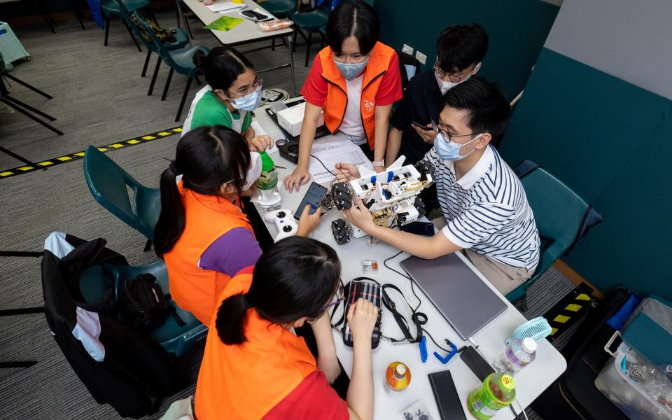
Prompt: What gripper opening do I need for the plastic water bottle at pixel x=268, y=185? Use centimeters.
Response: 7.7 centimeters

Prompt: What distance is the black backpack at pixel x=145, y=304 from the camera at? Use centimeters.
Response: 114.4 centimeters

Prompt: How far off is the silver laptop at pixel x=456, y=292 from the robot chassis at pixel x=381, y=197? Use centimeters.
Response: 35.5 centimeters

